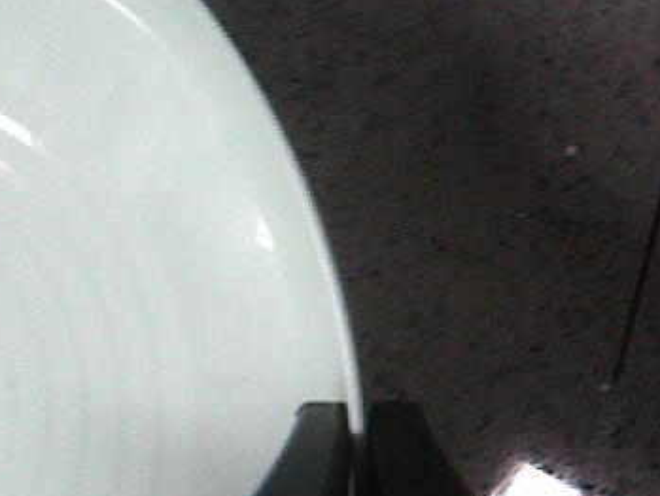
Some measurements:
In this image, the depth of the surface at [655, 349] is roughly 0.227 metres.
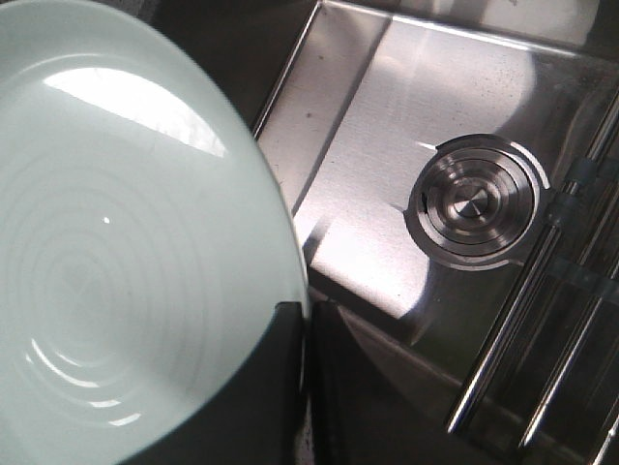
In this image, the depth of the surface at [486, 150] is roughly 0.476 metres.
